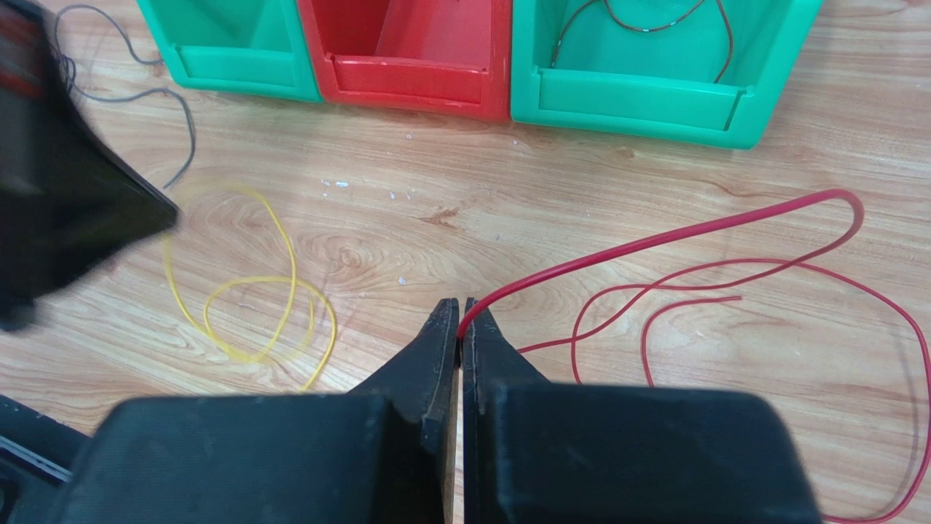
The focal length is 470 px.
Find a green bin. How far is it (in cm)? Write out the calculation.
Location: (628, 84)
Edge pixels: (512, 74), (788, 74)
Size in the image = 788 - 512 = 276 px
Actual size: about 11.9 cm
Distance from the camera = focal length * actual size / size in the image = 470 * 11.9 / 276 = 20.3 cm
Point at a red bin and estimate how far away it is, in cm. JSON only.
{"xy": [444, 75], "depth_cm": 25.3}
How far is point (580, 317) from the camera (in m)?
0.252
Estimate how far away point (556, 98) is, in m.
0.236
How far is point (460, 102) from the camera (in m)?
0.259
